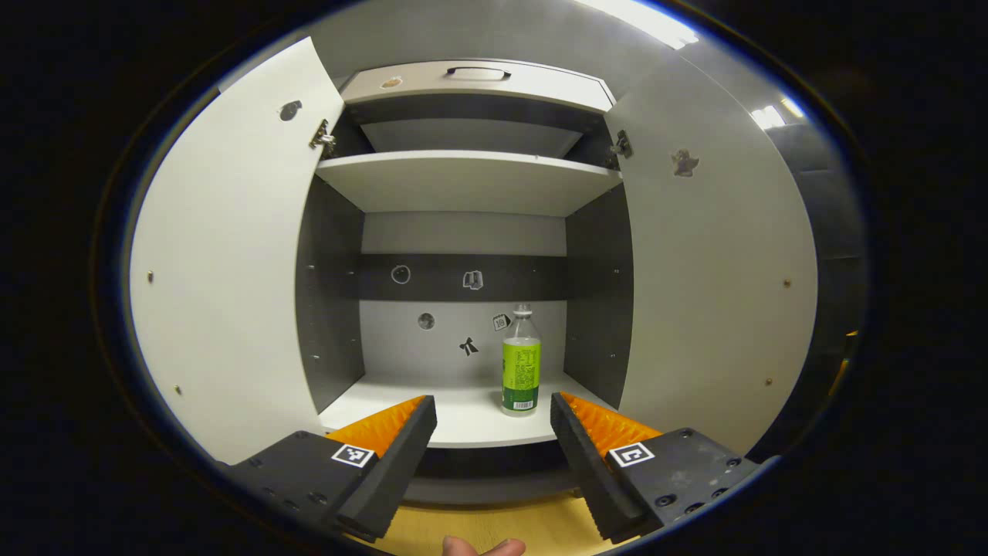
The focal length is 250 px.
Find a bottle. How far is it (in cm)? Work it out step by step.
Pixel: (522, 342)
Opposite edges: (503, 359), (540, 359)
Apparent span = 540 − 503 = 37 px
Real span ≈ 5.7 cm
Distance = focal length × real span / apparent span = 250 × 5.7 / 37 = 38.5 cm
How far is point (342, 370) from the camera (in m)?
0.387
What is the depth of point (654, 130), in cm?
21.9
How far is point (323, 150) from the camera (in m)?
0.257
